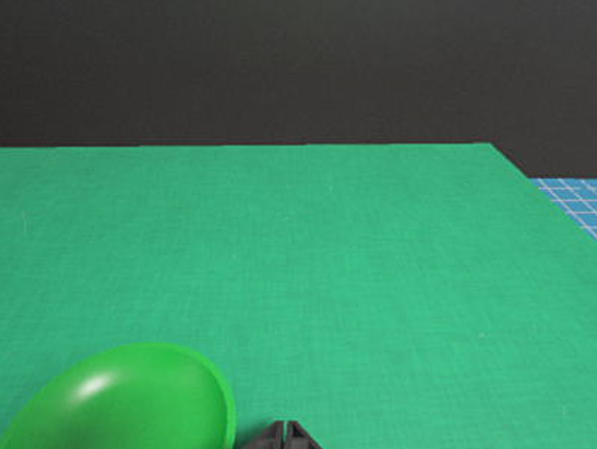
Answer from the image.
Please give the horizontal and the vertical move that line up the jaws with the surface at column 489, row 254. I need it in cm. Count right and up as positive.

(12, 7)

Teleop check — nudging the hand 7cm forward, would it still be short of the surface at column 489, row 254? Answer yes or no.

Yes.

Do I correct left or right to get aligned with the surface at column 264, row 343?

left

